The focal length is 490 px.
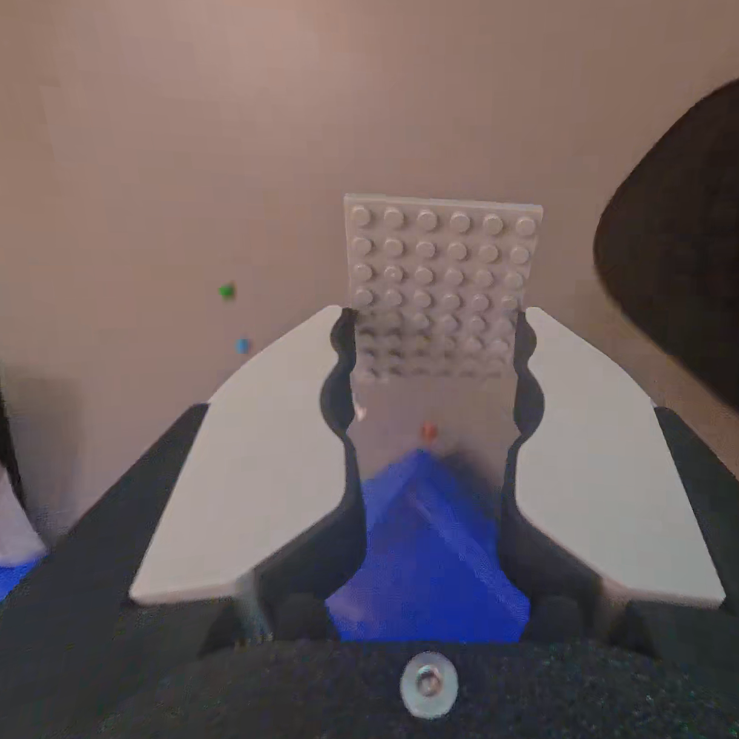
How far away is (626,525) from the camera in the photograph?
2.61 inches

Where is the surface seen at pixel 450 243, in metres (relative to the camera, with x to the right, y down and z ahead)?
(0.022, -0.033, 0.122)

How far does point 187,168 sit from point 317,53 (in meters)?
0.098

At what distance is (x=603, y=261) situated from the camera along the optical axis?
0.739 feet

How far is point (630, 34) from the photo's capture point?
0.198 metres

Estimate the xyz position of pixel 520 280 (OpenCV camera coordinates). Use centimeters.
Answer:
(4.1, -2.4, 12.4)

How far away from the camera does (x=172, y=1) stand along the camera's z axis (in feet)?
0.839

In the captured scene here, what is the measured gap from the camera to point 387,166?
9.98 inches

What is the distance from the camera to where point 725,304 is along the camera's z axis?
209 millimetres

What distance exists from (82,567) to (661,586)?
0.074m

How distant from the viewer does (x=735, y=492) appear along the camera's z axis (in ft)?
0.226

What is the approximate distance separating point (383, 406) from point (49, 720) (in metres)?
0.258

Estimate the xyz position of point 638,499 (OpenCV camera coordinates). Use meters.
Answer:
(0.042, 0.020, 0.070)

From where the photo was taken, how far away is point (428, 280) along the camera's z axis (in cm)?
12.8

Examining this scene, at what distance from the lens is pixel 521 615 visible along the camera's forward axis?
0.902 ft
